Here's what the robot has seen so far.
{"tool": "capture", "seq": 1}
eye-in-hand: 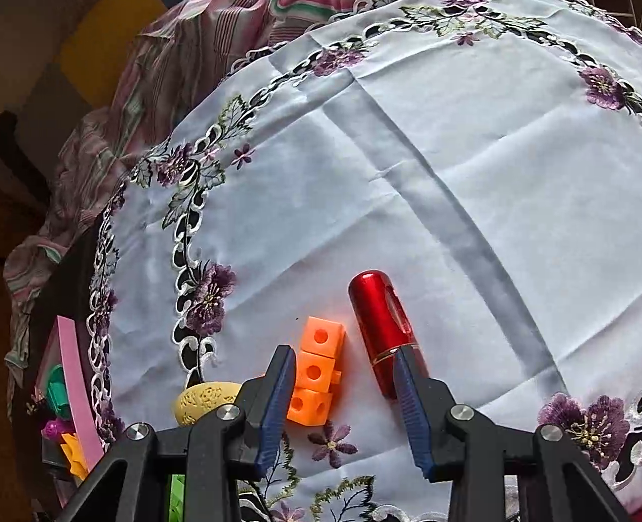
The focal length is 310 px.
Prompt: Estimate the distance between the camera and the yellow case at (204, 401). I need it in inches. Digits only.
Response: 6.9

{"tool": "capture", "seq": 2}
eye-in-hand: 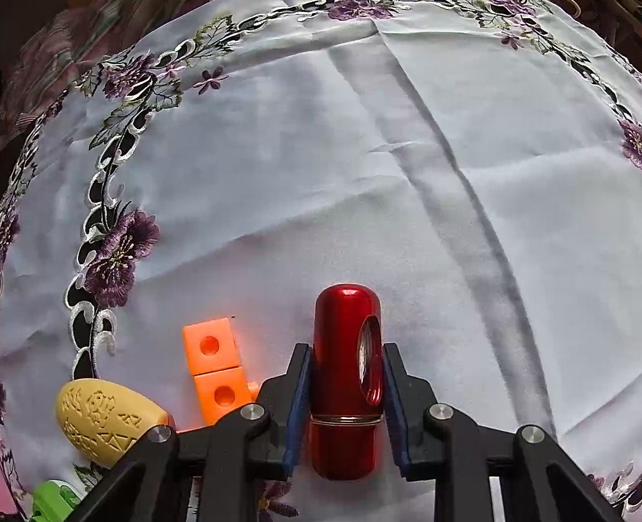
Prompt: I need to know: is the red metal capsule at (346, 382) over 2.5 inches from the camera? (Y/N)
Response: Y

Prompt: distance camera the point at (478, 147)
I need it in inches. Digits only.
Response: 6.1

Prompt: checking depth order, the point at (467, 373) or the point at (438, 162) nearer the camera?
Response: point at (467, 373)

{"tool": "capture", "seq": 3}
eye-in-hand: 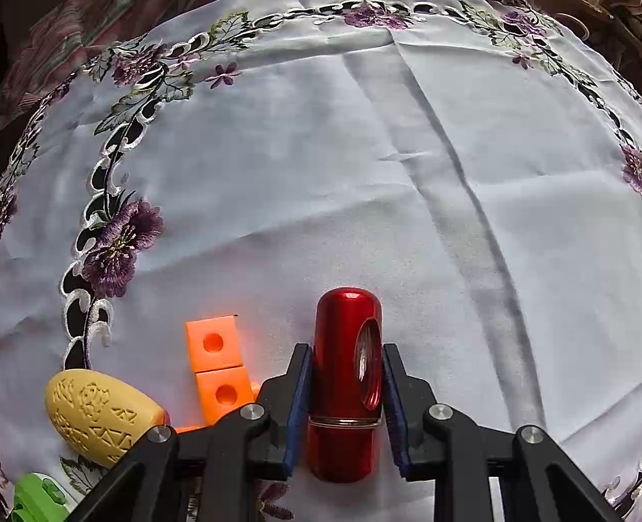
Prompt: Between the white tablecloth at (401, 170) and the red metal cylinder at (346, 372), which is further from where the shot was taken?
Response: white tablecloth

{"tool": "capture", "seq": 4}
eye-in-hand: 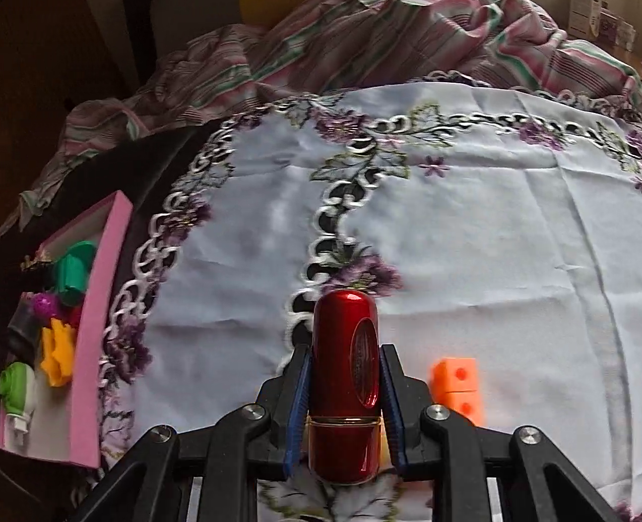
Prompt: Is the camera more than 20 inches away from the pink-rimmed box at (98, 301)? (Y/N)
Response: N

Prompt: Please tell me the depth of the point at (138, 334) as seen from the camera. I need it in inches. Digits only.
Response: 8.8

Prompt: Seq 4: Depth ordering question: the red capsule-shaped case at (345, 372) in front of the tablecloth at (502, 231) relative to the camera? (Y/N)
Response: Y

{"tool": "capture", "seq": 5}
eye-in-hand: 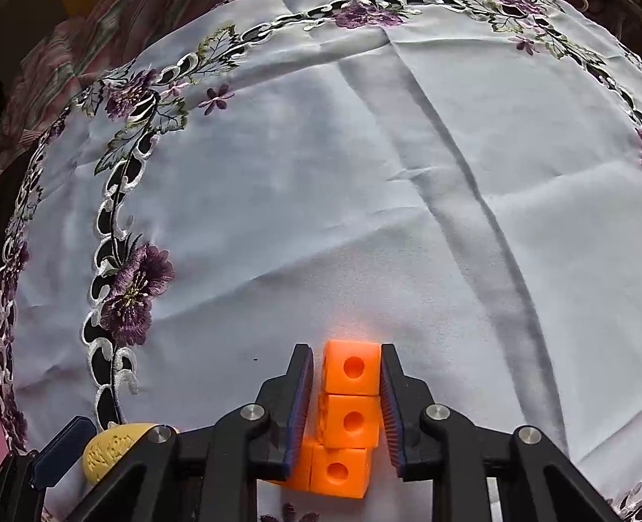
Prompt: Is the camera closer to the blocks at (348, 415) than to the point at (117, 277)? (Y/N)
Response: Y

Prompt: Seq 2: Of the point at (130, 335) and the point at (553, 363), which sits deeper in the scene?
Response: point at (130, 335)

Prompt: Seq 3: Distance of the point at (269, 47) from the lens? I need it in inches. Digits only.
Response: 8.3

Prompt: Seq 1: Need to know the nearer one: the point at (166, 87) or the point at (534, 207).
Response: point at (534, 207)

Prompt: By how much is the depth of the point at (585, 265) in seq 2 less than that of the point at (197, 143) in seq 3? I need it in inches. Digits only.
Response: 2.1

